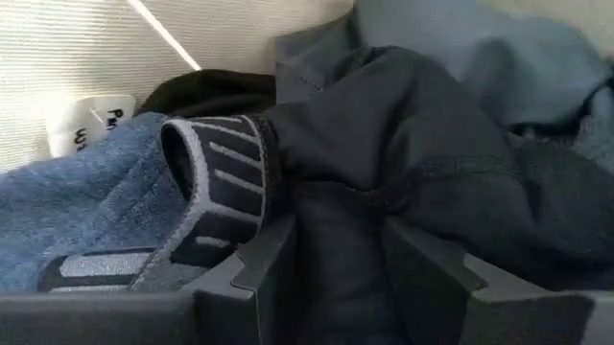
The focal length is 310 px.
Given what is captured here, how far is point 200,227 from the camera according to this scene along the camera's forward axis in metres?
0.085

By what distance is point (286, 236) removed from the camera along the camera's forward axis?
8.5cm

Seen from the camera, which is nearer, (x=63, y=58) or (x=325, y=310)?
(x=325, y=310)

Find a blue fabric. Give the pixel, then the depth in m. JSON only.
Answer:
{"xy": [86, 191], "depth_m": 0.116}

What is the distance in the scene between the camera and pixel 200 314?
3.5 cm

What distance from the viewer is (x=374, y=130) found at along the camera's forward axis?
0.116m

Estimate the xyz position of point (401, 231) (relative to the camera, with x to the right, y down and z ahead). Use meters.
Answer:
(0.027, 0.017, 0.089)

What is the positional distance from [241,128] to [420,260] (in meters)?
0.066

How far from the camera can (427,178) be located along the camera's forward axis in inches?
4.00

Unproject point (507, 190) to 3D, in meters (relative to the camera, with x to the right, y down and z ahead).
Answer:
(0.061, 0.005, 0.094)

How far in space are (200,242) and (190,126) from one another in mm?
34

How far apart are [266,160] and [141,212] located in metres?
0.052

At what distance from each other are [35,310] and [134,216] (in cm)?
8.5

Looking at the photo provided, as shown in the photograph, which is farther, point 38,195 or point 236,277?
point 38,195

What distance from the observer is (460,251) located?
0.075 metres

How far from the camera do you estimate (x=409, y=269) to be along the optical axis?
83 mm

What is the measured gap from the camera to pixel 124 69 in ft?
0.592

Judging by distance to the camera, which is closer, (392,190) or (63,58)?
(392,190)

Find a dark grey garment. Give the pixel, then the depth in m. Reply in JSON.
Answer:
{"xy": [336, 240], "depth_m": 0.104}
